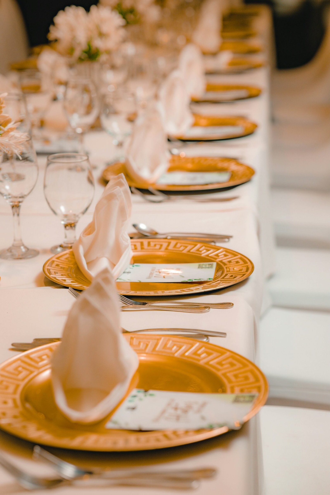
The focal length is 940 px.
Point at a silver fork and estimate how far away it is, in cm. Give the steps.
Pixel: (112, 473)
Edges: (34, 457), (212, 476)
Apparent size = sqrt((212 - 34)**2 + (476 - 457)**2) = 179 px
Physical size ~ 19.1 cm
Depth = focal length * physical size / apparent size = 940 * 19.1 / 179 = 100.3 cm
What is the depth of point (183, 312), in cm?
135.0
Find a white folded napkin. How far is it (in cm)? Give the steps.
Pixel: (93, 356)
Edges: (84, 422), (106, 269)
Apparent size = sqrt((106 - 84)**2 + (422 - 269)**2) = 155 px
Physical size ~ 18.1 cm
Depth = focal length * physical size / apparent size = 940 * 18.1 / 155 = 109.8 cm
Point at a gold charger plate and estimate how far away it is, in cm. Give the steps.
Pixel: (160, 254)
Edges: (44, 270), (252, 264)
Apparent size = sqrt((252 - 44)**2 + (270 - 264)**2) = 208 px
Physical size ~ 33.8 cm
Depth = focal length * physical size / apparent size = 940 * 33.8 / 208 = 152.7 cm
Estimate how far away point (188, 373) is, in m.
1.16
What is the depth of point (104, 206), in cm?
150.1
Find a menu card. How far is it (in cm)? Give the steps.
Pixel: (181, 411)
Edges: (111, 417), (251, 408)
Apparent size = sqrt((251 - 111)**2 + (417 - 408)**2) = 140 px
Physical size ~ 16.1 cm
Depth = focal length * physical size / apparent size = 940 * 16.1 / 140 = 108.1 cm
